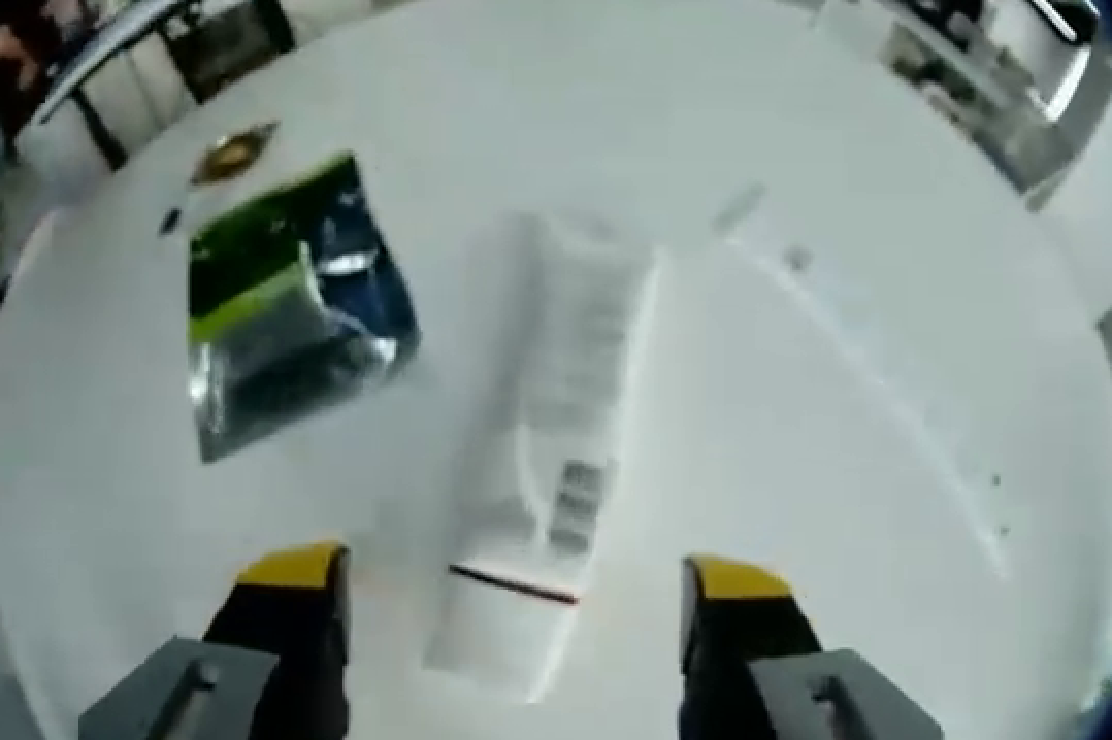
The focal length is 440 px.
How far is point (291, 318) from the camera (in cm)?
18.5
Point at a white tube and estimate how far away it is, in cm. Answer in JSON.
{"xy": [537, 514], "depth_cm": 12.1}
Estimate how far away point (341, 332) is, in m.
0.180
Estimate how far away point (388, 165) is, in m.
0.232
